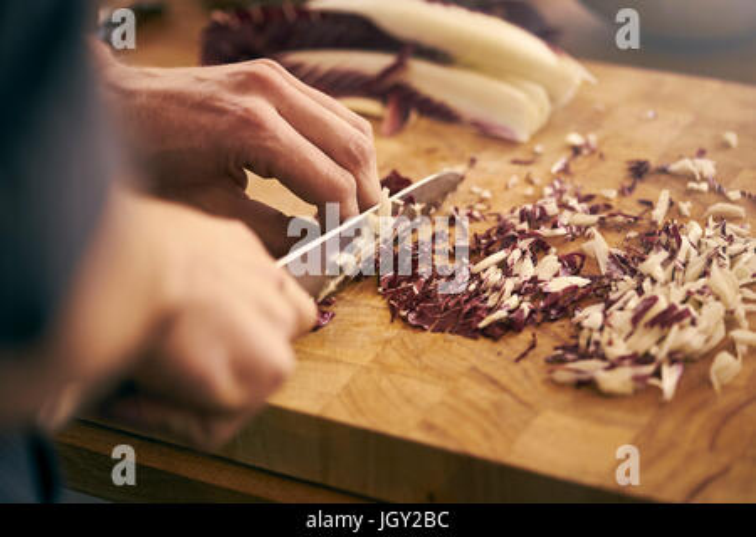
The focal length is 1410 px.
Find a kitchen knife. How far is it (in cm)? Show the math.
Pixel: (350, 227)
Edge pixels: (294, 277), (457, 172)
Size in the image = √((457 − 294)² + (277 − 172)²) = 194 px
Real size ≈ 13.0 cm
Distance from the camera = focal length × real size ÷ size in the image = 1410 × 13.0 ÷ 194 = 94.5 cm
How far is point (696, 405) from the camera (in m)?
0.840
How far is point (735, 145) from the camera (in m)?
1.146
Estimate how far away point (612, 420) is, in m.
0.829
